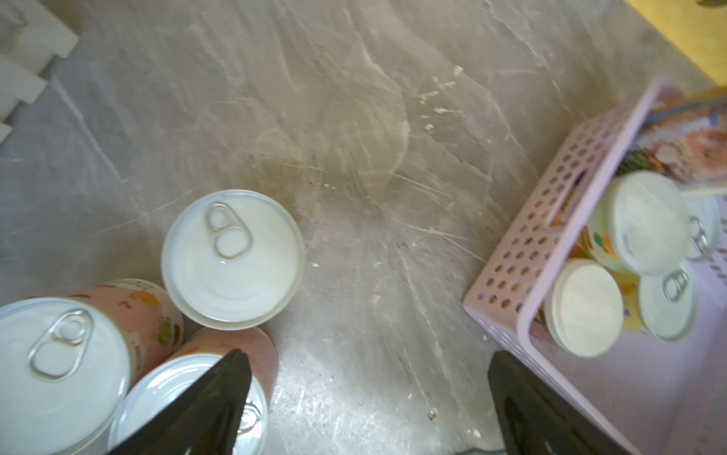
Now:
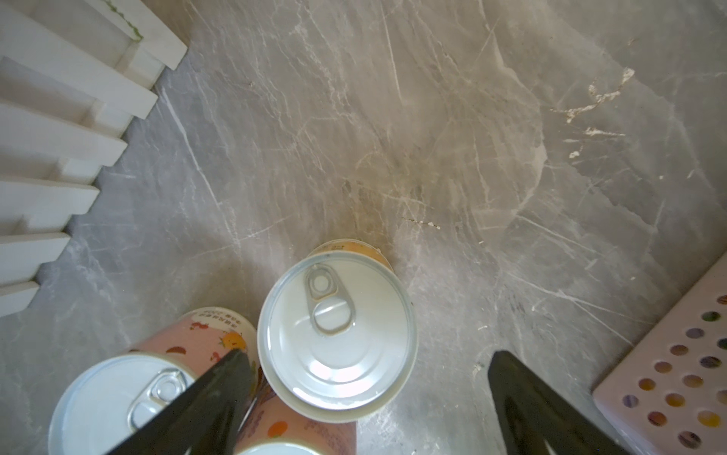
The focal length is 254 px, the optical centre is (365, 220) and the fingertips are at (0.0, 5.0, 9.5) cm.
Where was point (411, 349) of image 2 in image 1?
[300, 265]
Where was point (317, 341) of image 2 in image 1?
[219, 266]
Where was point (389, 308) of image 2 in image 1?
[280, 233]
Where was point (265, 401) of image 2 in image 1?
[184, 343]
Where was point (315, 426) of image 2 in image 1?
[226, 346]
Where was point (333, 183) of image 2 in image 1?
[237, 156]
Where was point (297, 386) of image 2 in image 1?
[203, 306]
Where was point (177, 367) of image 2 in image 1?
[84, 306]
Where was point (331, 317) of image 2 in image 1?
[230, 246]
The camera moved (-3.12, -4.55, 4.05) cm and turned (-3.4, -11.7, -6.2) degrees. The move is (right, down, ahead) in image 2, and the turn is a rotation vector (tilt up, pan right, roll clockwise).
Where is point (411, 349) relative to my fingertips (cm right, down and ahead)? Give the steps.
Same point in image 1: (300, 265)
Lens distortion: small
Without the rotation = (300, 265) rotated by (3.4, 11.7, 6.2) degrees = (350, 244)
Disparity in y = 244 - 349 = -105 px
Pixels from centre = 244 - 220 = 24 px
Depth = (focal length * move down - pixels from centre * move ahead) / disparity = (254 * (-4.55) - 24 * 4.05) / (-105) = (-1155.7 - 97.2) / (-105) = -1252.9 / (-105) = 11.9 cm
Right of the camera: about 2.2 cm
Down from the camera: about 5.7 cm
Offset = (right, down, depth) - fingertips = (2.2, 5.7, 11.9) - (0.0, 5.0, 9.5) = (2.2, 0.7, 2.4) cm
If I closed now, would that point be between the fingertips? no
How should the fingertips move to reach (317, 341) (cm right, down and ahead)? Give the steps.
Same point in image 1: (219, 266)
Lens distortion: small
Without the rotation = (219, 266) rotated by (3.4, 11.7, 6.2) degrees = (279, 235)
Disparity in y = 235 - 341 = -106 px
Pixels from centre = 235 - 220 = 15 px
Depth = (focal length * move down - pixels from centre * move ahead) / disparity = (254 * (-4.55) - 15 * 4.05) / (-106) = (-1155.7 - 60.75) / (-106) = -1216.45 / (-106) = 11.5 cm
Right of the camera: about -2.1 cm
Down from the camera: about 5.1 cm
Offset = (right, down, depth) - fingertips = (-2.1, 5.1, 11.5) - (0.0, 5.0, 9.5) = (-2.1, 0.1, 2.0) cm
If I closed now, would that point be between the fingertips? no
